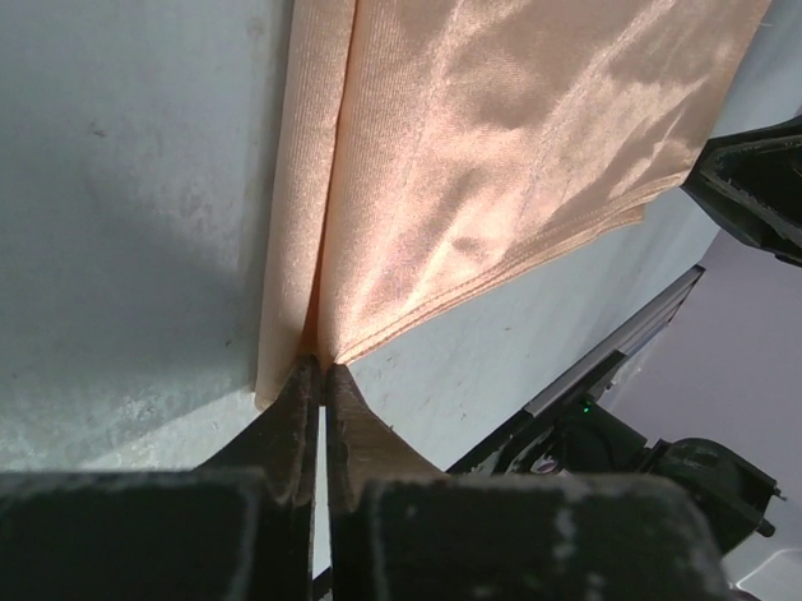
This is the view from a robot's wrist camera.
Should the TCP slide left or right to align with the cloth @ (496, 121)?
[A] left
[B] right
[B]
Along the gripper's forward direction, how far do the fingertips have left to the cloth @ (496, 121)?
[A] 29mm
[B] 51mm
[B]
